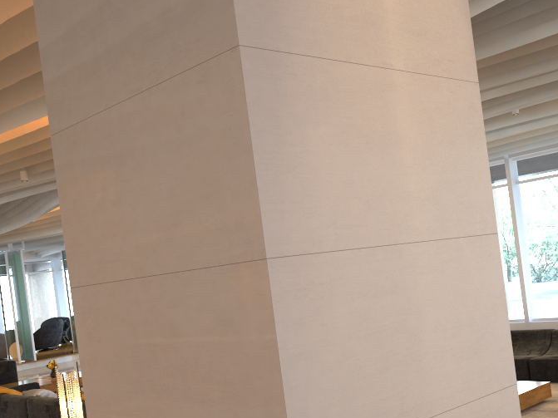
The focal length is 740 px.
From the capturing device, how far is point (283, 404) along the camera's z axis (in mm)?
2116

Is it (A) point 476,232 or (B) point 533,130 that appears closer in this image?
(A) point 476,232

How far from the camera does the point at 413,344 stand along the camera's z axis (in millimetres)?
2524

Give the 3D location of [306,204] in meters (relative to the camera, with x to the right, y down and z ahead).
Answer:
(0.09, -0.01, 2.28)

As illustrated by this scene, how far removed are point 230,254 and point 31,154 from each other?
8339 mm

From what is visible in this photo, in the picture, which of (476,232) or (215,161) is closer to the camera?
(215,161)

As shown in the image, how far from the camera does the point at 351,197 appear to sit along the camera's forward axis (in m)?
2.42

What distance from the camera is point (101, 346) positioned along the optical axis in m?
2.91

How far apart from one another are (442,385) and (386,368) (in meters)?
0.32

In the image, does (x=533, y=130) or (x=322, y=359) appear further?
(x=533, y=130)

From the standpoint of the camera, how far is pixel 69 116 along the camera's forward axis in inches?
118

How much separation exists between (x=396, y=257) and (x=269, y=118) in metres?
0.68

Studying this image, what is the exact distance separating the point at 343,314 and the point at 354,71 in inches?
32.5

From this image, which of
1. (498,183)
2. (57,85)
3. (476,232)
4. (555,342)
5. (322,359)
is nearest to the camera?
(322,359)

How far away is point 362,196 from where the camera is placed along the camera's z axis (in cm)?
246

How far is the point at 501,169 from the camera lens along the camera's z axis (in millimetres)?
14871

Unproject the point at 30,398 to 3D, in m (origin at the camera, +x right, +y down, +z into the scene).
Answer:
(-3.29, 2.52, 9.96)

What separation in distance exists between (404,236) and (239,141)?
72 cm

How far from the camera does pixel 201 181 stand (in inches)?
93.2

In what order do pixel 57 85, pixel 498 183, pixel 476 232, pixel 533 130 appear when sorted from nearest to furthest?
pixel 476 232, pixel 57 85, pixel 533 130, pixel 498 183

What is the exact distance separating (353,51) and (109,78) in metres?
0.89

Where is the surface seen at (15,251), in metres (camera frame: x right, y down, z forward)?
(-7.53, 1.25, 21.88)

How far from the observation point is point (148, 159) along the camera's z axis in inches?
102
